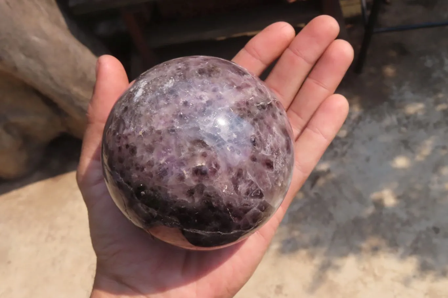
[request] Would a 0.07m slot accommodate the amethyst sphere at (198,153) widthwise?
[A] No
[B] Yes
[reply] [A]
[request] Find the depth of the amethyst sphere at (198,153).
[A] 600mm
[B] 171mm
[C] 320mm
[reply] [C]
